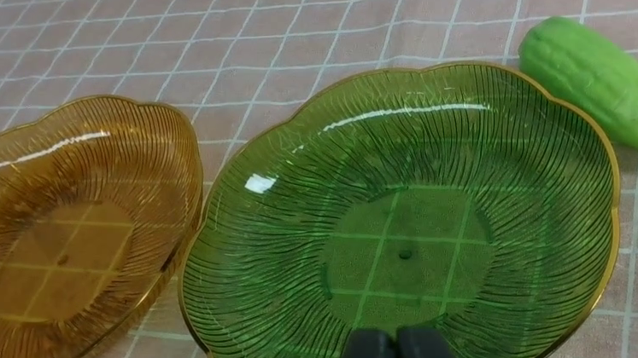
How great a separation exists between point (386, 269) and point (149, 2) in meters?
0.429

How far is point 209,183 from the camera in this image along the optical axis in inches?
21.59

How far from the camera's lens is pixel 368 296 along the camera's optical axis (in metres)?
0.434

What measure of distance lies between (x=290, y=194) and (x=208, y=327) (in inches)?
4.07

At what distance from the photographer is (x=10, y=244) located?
586 millimetres

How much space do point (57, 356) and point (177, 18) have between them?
1.115 feet

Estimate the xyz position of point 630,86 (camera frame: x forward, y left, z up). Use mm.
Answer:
(409, -168, 50)

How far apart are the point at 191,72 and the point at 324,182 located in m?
0.210

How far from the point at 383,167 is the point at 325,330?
0.116 metres

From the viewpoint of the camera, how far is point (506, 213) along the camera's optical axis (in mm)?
434

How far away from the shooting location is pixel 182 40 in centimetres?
68.6

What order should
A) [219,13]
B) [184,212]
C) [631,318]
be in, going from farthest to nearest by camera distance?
[219,13] > [184,212] > [631,318]

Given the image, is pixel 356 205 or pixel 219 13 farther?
pixel 219 13

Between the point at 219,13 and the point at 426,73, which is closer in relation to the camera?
the point at 426,73

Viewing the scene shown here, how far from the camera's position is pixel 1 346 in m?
0.518

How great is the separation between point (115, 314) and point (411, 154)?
0.694ft

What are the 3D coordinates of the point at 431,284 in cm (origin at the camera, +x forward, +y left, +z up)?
(42.3, -6.2, -5.8)

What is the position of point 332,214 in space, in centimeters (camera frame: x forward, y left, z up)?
(48.3, -0.9, -2.2)

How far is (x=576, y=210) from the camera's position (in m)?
0.404

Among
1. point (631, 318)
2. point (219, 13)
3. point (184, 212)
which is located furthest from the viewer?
point (219, 13)

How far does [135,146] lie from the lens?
57.0cm

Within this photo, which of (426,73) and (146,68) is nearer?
(426,73)

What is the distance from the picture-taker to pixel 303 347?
421mm
